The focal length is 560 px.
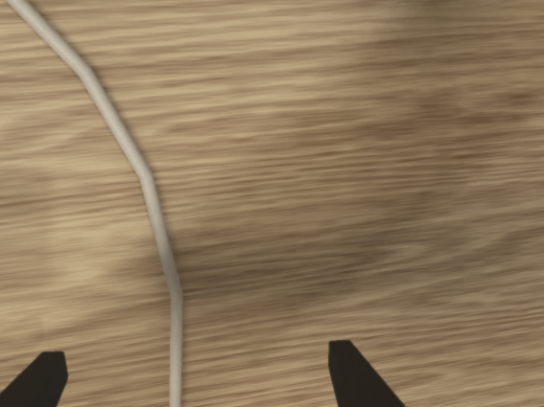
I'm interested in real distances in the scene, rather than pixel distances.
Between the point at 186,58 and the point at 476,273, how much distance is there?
0.12 metres

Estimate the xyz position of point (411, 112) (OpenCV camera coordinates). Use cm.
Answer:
(4.2, -2.7, 16.9)

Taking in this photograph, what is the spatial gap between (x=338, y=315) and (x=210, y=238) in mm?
50

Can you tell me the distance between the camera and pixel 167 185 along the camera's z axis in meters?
0.16

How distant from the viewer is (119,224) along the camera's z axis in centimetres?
15.6

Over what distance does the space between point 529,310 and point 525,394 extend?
0.110ft

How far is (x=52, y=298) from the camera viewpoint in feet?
0.51

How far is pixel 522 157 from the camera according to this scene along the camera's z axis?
7.17 inches

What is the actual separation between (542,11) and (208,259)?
12.5 cm

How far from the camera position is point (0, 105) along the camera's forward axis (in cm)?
14.2

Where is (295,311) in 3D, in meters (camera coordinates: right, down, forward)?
(0.007, 0.034, 0.176)

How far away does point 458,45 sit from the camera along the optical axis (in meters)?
0.17

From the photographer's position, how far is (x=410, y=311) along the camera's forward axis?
18.6 centimetres

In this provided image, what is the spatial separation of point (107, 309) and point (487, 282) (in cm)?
12.4

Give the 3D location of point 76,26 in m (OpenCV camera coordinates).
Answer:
(-0.050, -0.046, 0.141)

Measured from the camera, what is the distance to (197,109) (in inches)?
6.06

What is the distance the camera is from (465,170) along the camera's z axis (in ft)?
0.58
